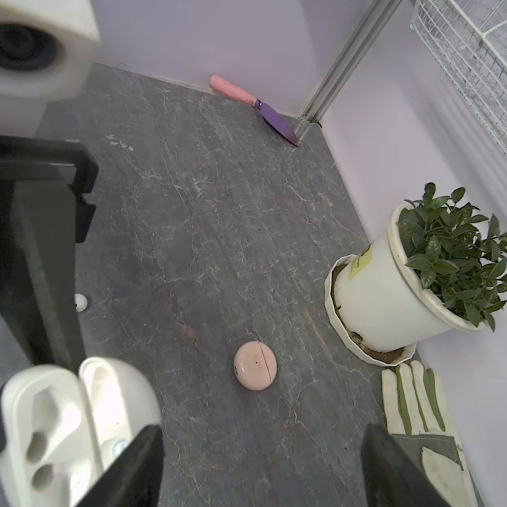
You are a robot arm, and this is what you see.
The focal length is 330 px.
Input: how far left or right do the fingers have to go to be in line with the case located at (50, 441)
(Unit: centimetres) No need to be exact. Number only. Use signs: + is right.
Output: -6
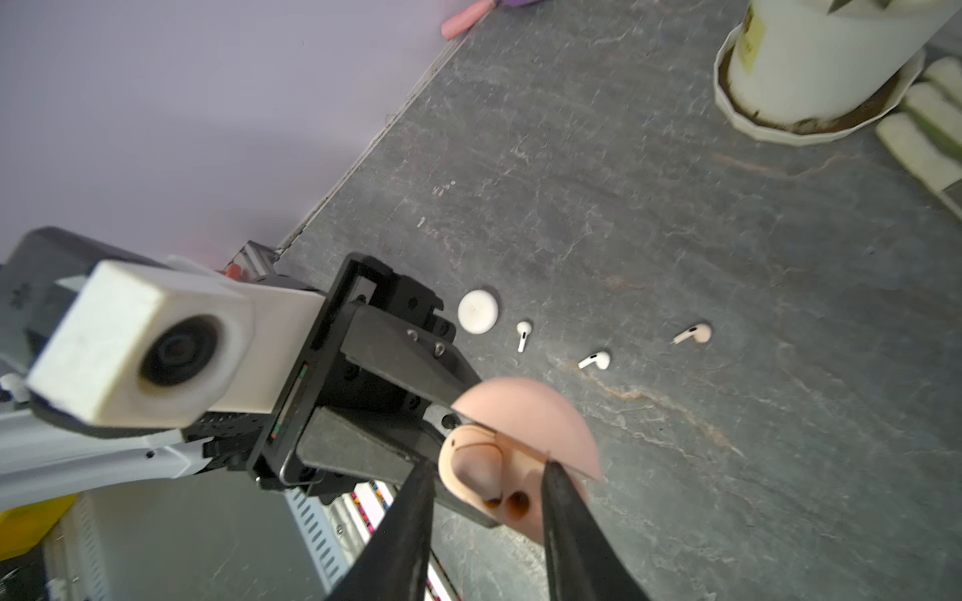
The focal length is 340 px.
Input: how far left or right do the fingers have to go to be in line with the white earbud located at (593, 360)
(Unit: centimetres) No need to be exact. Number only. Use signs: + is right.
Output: 12
